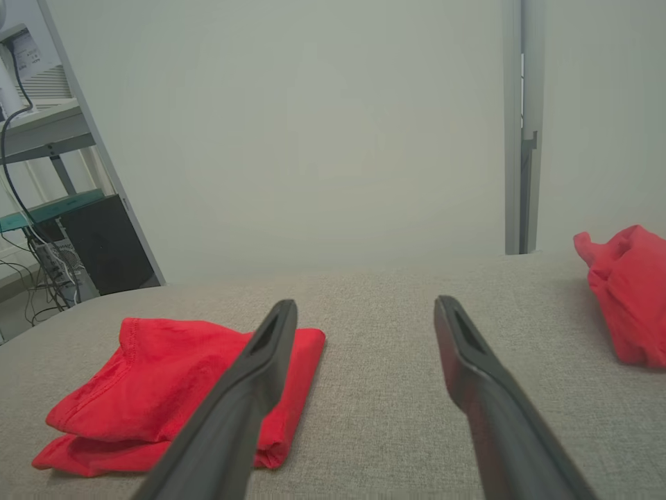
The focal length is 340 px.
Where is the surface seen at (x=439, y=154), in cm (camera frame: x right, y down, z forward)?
(22.7, -20.2, 72.9)

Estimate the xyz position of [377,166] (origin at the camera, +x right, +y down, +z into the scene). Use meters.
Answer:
(0.100, -0.184, 0.769)

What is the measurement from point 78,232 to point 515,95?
1.61 m

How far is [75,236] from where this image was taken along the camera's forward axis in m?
1.45

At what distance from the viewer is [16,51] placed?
3.456ft

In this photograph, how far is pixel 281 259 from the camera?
0.91 meters

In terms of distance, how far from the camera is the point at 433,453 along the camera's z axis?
22.0 centimetres

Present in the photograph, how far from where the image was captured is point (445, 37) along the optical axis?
662mm

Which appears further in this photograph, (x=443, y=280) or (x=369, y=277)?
(x=369, y=277)

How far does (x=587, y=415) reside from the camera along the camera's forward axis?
21.4 cm

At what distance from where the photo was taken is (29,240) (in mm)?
1376

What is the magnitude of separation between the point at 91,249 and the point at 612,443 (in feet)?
5.84

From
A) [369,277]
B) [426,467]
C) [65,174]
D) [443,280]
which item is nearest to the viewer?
[426,467]

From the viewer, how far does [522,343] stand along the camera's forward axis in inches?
11.46

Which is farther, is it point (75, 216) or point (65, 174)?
point (65, 174)

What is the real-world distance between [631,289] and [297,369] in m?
0.28

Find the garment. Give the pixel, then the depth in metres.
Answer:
(174, 375), 0.283 metres

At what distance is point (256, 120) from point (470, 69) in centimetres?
46.2
